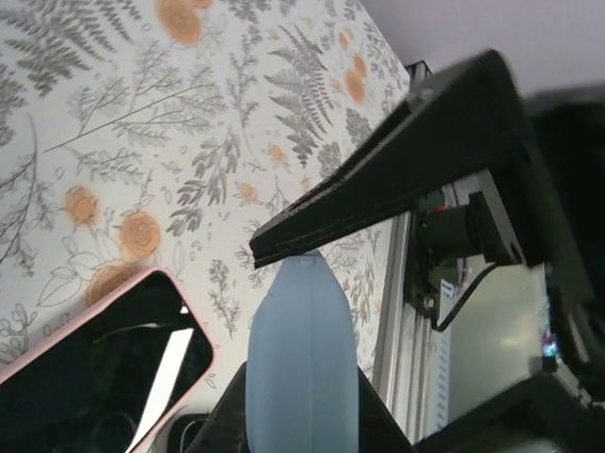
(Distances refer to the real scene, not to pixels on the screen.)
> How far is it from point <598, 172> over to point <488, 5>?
24.9 inches.
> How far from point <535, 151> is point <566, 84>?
28.2 inches.
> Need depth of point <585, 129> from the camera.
4.5 inches.
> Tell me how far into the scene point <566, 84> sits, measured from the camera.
28.5 inches.
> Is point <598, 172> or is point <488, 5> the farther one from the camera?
Point <488, 5>.
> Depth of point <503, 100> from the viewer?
3.9 inches.
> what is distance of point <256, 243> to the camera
5.0 inches.
